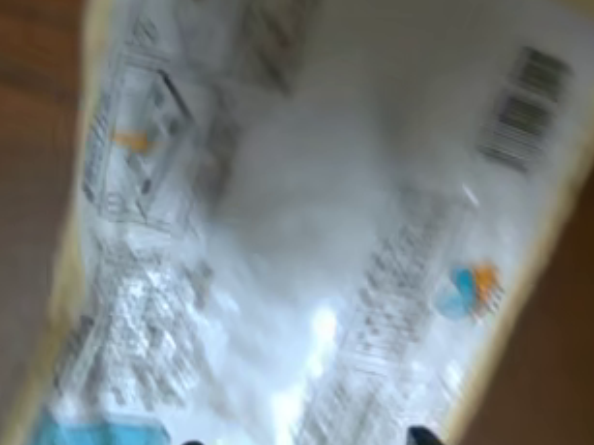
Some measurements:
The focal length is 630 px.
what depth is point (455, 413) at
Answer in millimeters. 164 millimetres.
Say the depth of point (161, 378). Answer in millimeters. 143 millimetres.
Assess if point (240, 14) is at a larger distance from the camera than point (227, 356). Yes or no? No.
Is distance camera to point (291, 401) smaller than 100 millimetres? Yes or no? No.
